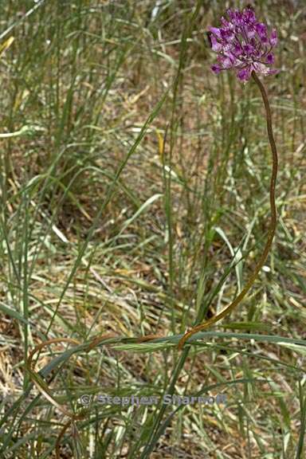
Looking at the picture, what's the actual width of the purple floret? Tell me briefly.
4.9 cm, roughly.

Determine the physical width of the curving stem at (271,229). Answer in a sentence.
I'd estimate 0.4 cm.

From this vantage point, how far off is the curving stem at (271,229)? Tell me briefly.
Roughly 89.2 cm from the viewpoint.

